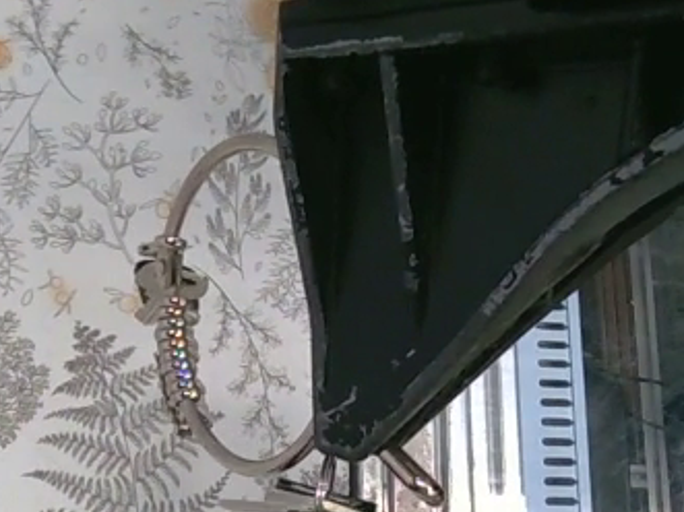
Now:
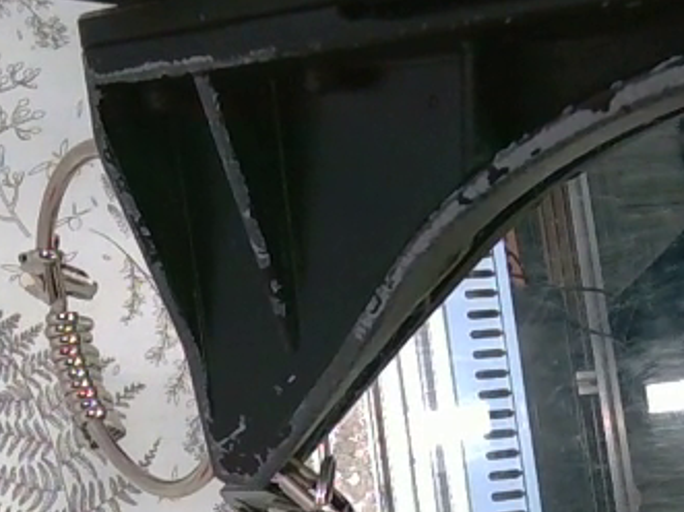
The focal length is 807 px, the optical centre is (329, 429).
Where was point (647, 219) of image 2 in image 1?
out of view
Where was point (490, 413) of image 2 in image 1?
[553, 480]
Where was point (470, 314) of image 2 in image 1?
[541, 382]
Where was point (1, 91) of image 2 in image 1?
[124, 132]
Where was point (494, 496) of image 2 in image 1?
out of view
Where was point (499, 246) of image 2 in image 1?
[574, 321]
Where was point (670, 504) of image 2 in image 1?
out of view
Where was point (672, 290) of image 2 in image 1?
out of view
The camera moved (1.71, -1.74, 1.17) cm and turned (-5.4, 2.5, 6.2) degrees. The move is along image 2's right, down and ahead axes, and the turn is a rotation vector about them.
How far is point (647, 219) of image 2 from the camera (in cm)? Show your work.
Match in image 1: out of view, so can't triangulate
Depth by eye ~ 46.3 cm
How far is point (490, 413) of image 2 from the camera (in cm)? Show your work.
Match in image 1: (553, 480)
Lens distortion: small
With the camera's turn undone = (553, 480) rotated by (5.4, -2.5, -6.2) degrees = (516, 382)
Parallax in y = 382 - 413 = -31 px
Pixels from centre = 382 - 429 = -47 px
Depth = (focal length * move down - pixels from centre * move ahead) / parallax = (807 * (-1.74) - (-47) * 1.17) / (-31) = (-1404.18 - (-54.99)) / (-31) = -1349.19 / (-31) = 43.5 cm
